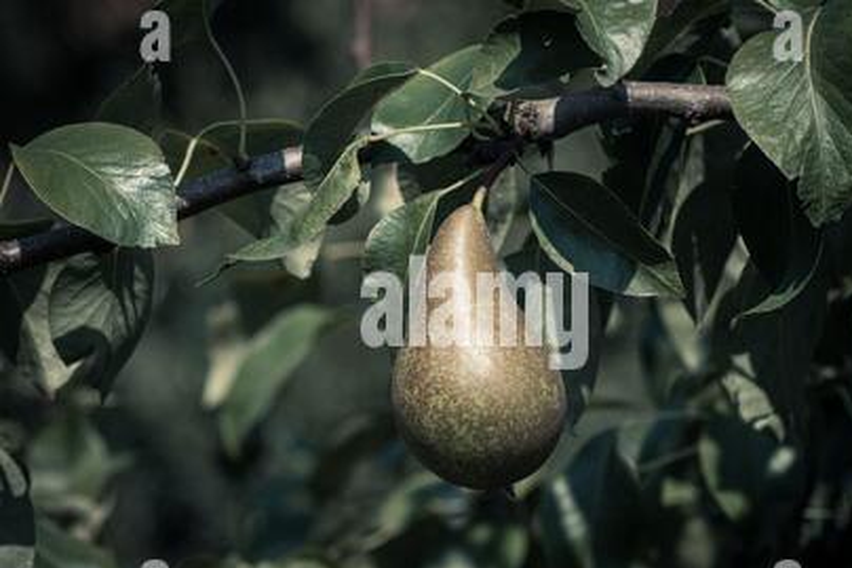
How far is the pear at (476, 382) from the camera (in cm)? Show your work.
Edge pixels: (433, 236), (532, 474)
Actual size: about 9.1 cm
Size in pixels = sqrt((532 - 433)^2 + (474 - 236)^2) = 258 px
Focal length: about 2420 px
Depth = focal length * actual size / size in pixels = 2420 * 9.1 / 258 = 85.4 cm
